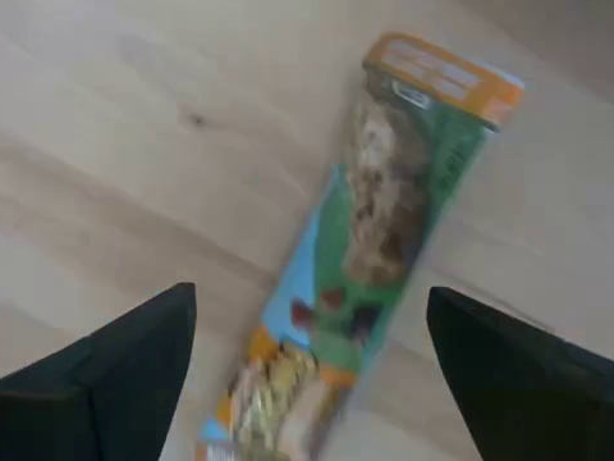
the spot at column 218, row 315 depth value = 12.3 cm
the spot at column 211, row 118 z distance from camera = 11.4 cm
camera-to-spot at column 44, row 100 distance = 10.9 cm
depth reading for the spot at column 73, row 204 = 11.4 cm
